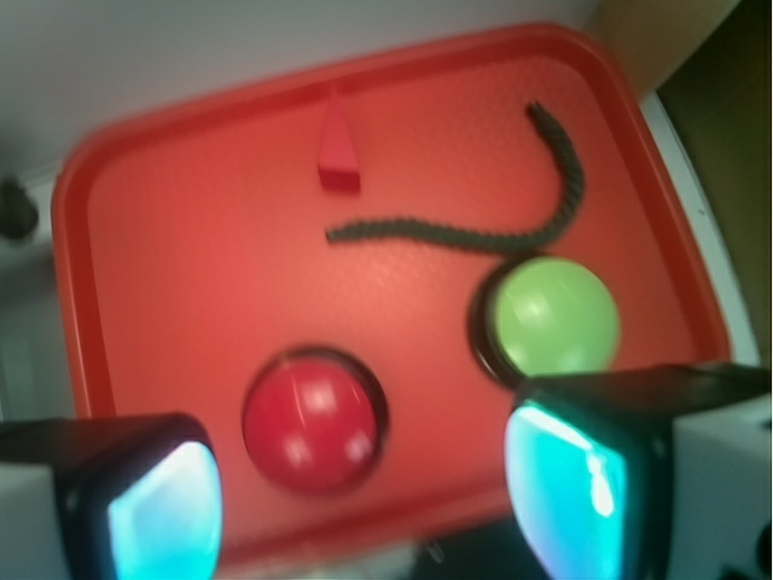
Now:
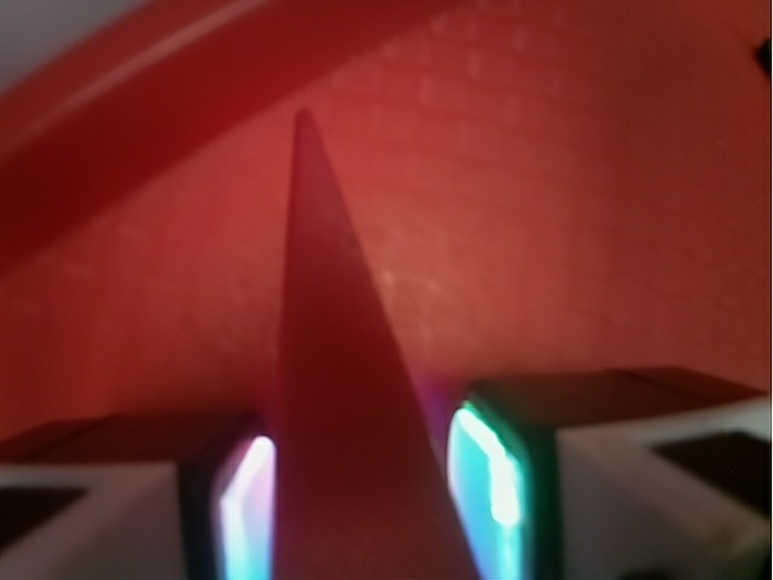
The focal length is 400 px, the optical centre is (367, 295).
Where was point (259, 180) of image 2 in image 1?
[360, 105]
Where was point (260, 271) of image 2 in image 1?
[352, 124]
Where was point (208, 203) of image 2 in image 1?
[346, 107]
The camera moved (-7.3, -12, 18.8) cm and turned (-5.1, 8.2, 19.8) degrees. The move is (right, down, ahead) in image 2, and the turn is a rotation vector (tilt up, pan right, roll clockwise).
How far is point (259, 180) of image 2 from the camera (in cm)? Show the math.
Same point in image 1: (360, 105)
Lens distortion: small
Without the rotation = (360, 105) rotated by (5.1, -8.2, -19.8) degrees = (226, 80)
Disparity in y = 80 - 180 = -100 px
Pixels from centre = 80 - 295 = -215 px
Depth = (focal length × move down - pixels from centre × move ahead) / disparity = (400 × (-12) - (-215) × 18.8) / (-100) = (-4800 - (-4042)) / (-100) = -758 / (-100) = 7.6 cm
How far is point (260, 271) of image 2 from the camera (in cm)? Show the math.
Same point in image 1: (352, 124)
Lens distortion: small
Without the rotation = (352, 124) rotated by (5.1, -8.2, -19.8) degrees = (225, 102)
Disparity in y = 102 - 271 = -169 px
Pixels from centre = 102 - 295 = -193 px
Depth = (focal length × move down - pixels from centre × move ahead) / disparity = (400 × (-12) - (-193) × 18.8) / (-169) = (-4800 - (-3628.4)) / (-169) = -1171.6 / (-169) = 6.9 cm
